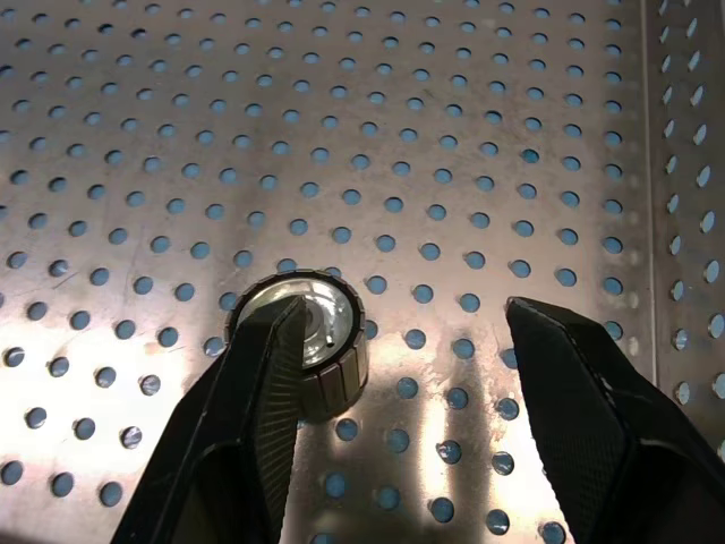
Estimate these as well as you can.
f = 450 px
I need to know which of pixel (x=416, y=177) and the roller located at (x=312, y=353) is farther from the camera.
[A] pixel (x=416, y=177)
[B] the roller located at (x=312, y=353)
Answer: [A]
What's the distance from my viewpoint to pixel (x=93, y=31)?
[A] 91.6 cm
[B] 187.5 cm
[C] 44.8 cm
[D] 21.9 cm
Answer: [D]
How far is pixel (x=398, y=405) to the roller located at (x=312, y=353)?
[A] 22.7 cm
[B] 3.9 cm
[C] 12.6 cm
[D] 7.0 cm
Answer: [B]
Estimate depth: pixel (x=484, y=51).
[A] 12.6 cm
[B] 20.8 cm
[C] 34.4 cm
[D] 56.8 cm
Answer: [B]
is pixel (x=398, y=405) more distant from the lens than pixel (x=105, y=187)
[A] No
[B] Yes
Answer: [A]
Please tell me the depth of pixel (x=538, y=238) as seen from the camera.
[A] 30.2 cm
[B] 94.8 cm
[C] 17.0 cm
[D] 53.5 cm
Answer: [C]
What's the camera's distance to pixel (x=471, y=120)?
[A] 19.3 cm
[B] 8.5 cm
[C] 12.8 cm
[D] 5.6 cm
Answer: [A]
